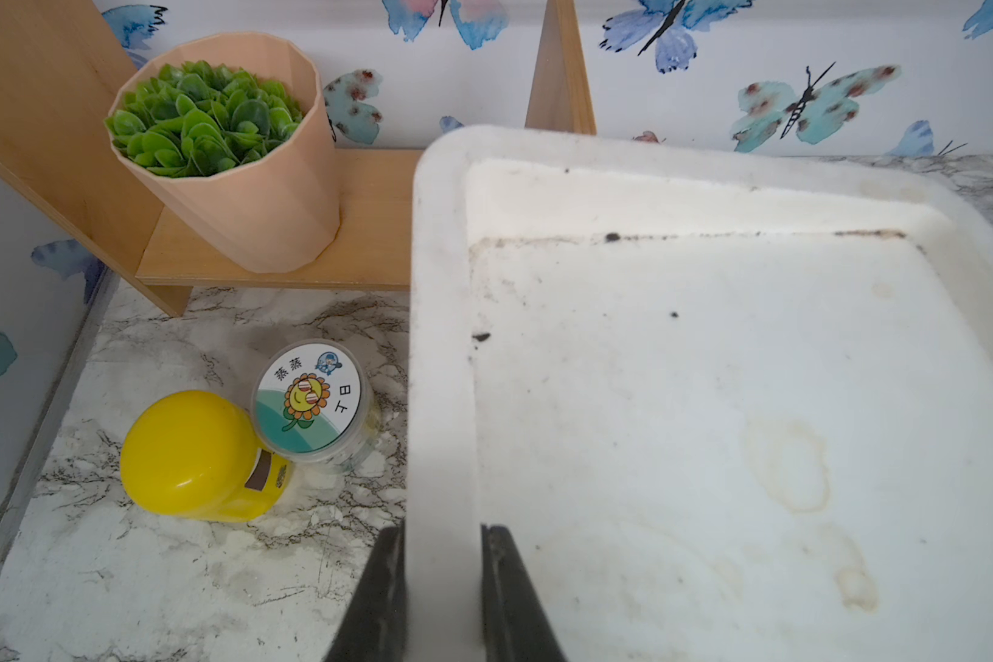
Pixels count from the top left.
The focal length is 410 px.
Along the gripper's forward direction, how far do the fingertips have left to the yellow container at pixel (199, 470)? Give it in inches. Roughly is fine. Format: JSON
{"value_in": 5}
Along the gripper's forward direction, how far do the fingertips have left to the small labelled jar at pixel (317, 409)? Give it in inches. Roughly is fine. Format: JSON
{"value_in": 6}
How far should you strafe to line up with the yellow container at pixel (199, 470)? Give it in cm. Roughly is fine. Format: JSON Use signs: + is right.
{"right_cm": -14}
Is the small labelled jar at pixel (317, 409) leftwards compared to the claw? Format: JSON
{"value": true}
